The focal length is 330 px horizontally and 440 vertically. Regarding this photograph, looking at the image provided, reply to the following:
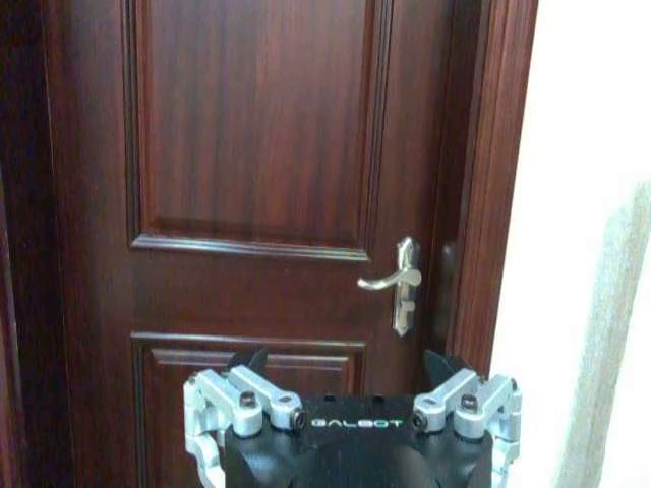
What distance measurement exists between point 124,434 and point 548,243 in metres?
0.946

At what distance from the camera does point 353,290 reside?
710 mm

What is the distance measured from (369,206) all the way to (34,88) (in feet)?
2.068

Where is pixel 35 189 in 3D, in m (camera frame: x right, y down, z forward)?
(-0.538, -0.080, 0.600)

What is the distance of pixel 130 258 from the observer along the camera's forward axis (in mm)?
669

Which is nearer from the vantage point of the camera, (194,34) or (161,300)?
(194,34)

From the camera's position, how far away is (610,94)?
0.616 metres

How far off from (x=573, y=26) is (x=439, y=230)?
35.2 centimetres

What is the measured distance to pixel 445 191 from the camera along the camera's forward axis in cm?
63.9

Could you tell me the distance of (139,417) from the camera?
726mm

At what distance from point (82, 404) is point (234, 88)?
60.0 centimetres

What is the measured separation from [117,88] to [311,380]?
23.00 inches

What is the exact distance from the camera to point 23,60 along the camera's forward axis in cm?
56.5

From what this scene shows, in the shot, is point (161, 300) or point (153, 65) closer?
point (153, 65)

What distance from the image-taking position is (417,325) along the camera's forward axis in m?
0.720

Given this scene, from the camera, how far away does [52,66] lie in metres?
0.602

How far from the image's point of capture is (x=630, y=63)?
24.05 inches

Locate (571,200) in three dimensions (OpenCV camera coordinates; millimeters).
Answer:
(468, -69, 642)

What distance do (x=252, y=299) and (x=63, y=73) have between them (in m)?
0.468

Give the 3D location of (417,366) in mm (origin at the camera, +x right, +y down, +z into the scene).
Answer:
(193, 197, 733)
